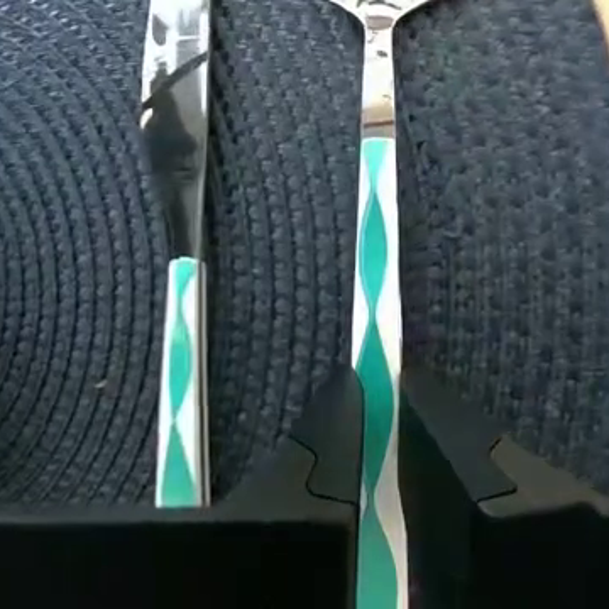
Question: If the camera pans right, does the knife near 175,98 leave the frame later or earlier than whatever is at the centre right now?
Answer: Earlier

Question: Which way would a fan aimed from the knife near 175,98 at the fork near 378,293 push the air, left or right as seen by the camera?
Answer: Right

